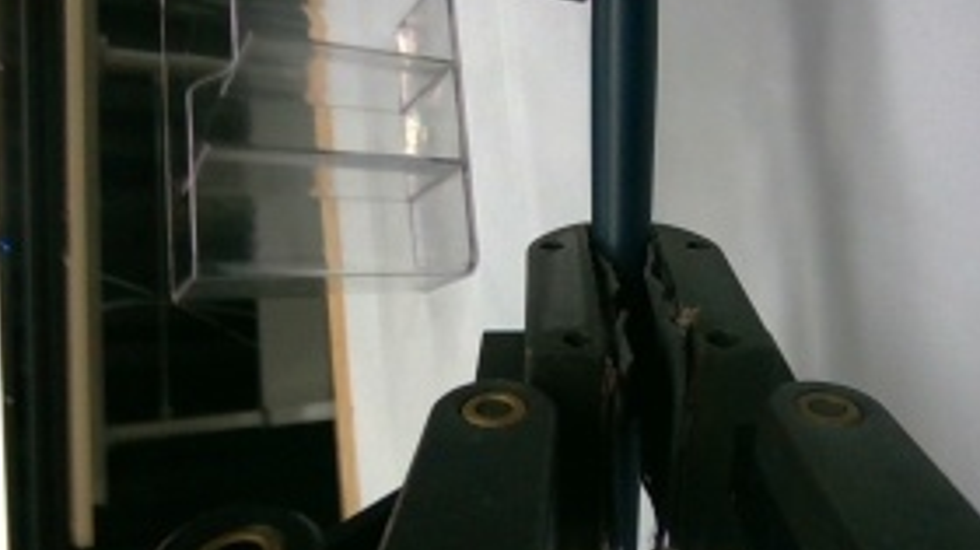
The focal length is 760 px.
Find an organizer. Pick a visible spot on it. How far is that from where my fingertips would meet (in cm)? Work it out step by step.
Where the fingertips would meet: pixel (610, 317), depth ≈ 11.4 cm
Organizer: pixel (316, 148), depth ≈ 26.7 cm
Ahead = object depth - fingertip depth = 26.7 - 11.4 = 15.3 cm
Right of the fingertips ≈ -9.0 cm
Down from the fingertips ≈ -4.9 cm
Straight-line distance = √(ahead² + right² + down²) = √(15.3² + (-9.0)² + (-4.9)²) = 18.4 cm
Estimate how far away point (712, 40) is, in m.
0.189
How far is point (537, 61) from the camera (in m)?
0.257
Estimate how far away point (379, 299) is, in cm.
38.5
